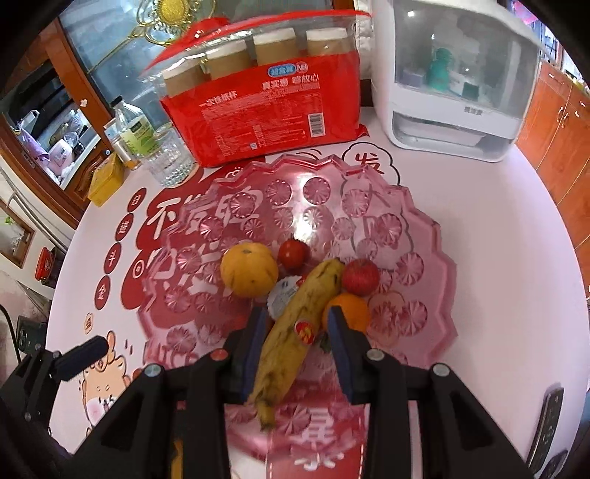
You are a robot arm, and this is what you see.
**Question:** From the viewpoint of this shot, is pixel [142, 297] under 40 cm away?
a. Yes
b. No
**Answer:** a

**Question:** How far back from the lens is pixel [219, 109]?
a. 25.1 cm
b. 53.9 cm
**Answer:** a

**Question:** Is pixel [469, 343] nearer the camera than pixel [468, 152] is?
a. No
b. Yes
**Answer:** b

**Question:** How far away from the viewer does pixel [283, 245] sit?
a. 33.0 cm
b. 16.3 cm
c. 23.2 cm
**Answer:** c

